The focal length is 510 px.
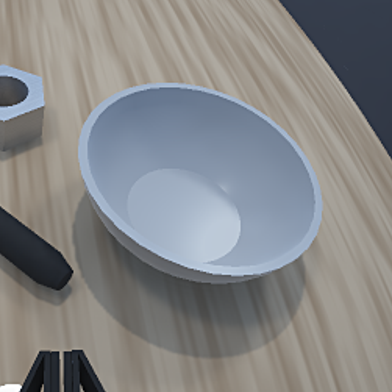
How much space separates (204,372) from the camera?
160 mm

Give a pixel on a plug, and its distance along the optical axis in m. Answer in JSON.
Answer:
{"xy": [4, 233], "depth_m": 0.156}

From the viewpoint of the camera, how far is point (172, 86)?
0.656 ft

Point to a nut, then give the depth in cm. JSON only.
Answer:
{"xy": [4, 120], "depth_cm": 18.1}

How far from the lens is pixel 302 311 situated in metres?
0.19

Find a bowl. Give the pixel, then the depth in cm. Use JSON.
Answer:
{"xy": [199, 183], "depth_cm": 20.8}

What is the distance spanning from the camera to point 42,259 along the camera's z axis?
15.4 centimetres

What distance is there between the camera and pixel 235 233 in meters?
0.20
